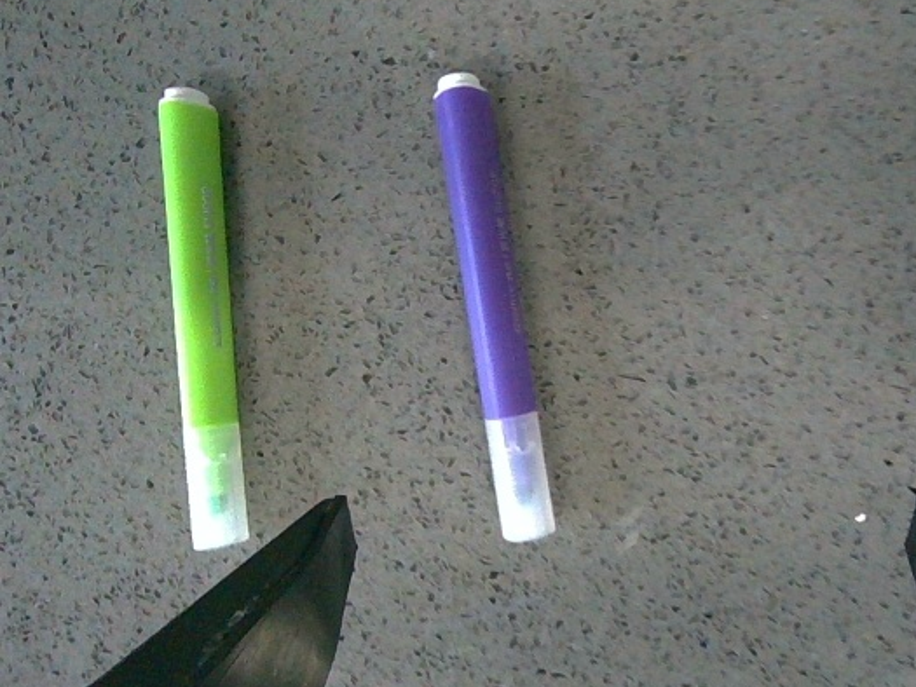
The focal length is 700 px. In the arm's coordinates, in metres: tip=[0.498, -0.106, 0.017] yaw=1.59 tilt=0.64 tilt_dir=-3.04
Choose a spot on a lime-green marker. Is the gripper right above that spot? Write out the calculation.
Lime-green marker: at (187, 117)
Going straight down, the gripper lands at: (603, 485)
Error right in the picture ≈ -0.120 m
Error up in the picture ≈ 0.102 m
Picture right, in the arm's axes = (cos(yaw), sin(yaw)) = (cos(1.59), sin(1.59)) = (-0.019, 1.000)
Picture up, in the arm's axes = (-sin(yaw), cos(yaw)) = (-1.000, -0.019)
Move = error right × picture right + error up × picture up = -0.120 × (-0.019, 1.000) + 0.102 × (-1.000, -0.019) = (-0.100, -0.122) m
Goal = tip + move = (0.498, -0.106) + (-0.100, -0.122) = (0.398, -0.228) m
Length of the move = √((-0.100)² + (-0.122)²) = 0.158 m
Lined up (within 0.02 m)? 0.158 ≥ 0.02, so no
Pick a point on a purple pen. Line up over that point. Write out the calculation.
Purple pen: at (463, 105)
Going straight down, the gripper lands at: (603, 485)
Error right in the picture ≈ -0.041 m
Error up in the picture ≈ 0.106 m
Picture right, in the arm's axes = (cos(yaw), sin(yaw)) = (cos(1.59), sin(1.59)) = (-0.019, 1.000)
Picture up, in the arm's axes = (-sin(yaw), cos(yaw)) = (-1.000, -0.019)
Move = error right × picture right + error up × picture up = -0.041 × (-0.019, 1.000) + 0.106 × (-1.000, -0.019) = (-0.105, -0.043) m
Goal = tip + move = (0.498, -0.106) + (-0.105, -0.043) = (0.393, -0.149) m
Length of the move = √((-0.105)² + (-0.043)²) = 0.113 m
Lined up already (within 0.02 m)? 0.113 ≥ 0.02, so no
